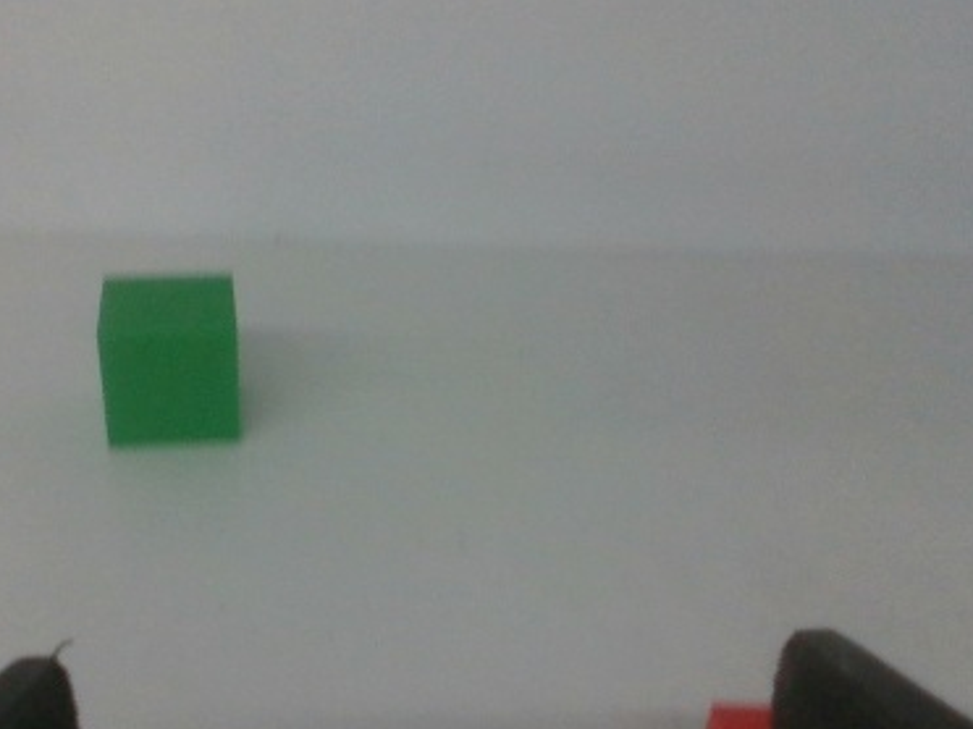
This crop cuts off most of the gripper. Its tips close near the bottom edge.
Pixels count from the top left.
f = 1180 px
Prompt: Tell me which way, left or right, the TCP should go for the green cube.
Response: Left.

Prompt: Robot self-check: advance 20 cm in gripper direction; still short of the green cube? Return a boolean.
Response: True

